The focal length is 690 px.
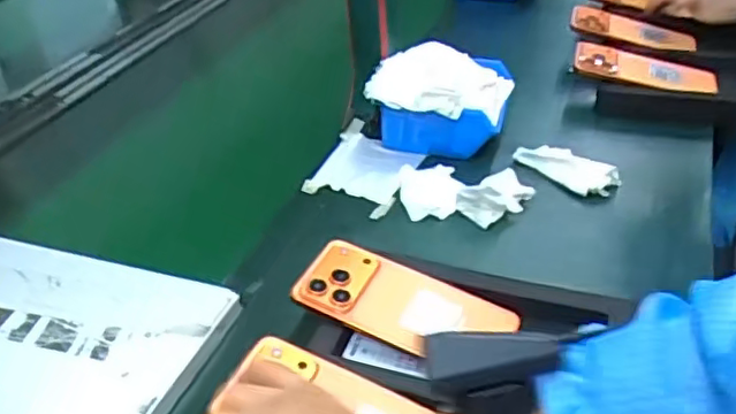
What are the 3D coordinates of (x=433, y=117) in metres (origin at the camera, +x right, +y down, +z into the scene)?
(0.067, -0.092, 0.713)

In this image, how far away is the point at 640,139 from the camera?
77.3 cm

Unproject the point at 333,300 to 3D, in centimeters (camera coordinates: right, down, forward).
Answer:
(-2.6, 7.0, 51.8)

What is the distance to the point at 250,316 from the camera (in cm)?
58.4

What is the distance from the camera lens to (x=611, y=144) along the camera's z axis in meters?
0.76

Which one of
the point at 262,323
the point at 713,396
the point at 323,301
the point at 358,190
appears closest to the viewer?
the point at 713,396

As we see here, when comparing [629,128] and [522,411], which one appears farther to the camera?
[629,128]

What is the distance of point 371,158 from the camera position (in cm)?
76.7

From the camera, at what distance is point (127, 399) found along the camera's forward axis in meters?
0.48

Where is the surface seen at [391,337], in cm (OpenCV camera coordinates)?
(1.7, 9.5, 50.1)

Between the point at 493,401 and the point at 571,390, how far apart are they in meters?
0.04

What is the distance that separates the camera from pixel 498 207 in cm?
65.8

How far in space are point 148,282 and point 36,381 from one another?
11.5cm

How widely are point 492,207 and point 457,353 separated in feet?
1.07

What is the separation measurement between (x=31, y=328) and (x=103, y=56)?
645mm

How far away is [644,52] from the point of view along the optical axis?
0.89 m

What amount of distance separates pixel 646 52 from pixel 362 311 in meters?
0.58

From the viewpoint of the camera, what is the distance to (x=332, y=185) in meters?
0.76

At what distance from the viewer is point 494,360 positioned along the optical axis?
0.34 meters

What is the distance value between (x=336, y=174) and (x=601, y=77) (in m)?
0.35

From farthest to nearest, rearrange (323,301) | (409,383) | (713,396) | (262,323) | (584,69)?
(584,69) → (262,323) → (323,301) → (409,383) → (713,396)

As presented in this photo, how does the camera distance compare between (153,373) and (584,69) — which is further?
(584,69)

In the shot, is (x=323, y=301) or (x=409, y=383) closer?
(x=409, y=383)
